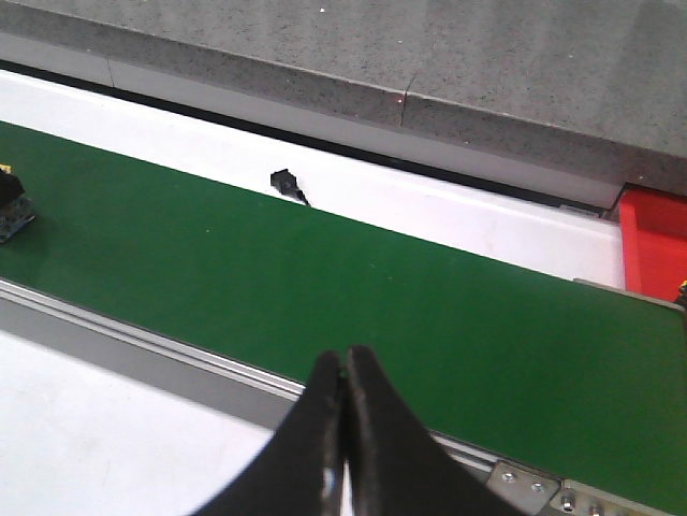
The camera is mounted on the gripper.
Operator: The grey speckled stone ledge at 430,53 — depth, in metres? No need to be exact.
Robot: Roughly 0.58 metres from the viewpoint.
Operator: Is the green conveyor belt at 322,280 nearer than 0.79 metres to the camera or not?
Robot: Yes
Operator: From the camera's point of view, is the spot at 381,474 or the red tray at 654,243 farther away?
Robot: I'd go with the red tray at 654,243.
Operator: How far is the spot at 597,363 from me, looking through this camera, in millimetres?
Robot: Around 333 millimetres.
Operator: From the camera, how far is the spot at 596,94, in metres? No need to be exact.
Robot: 0.53 metres.
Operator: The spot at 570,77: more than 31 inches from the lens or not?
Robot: No
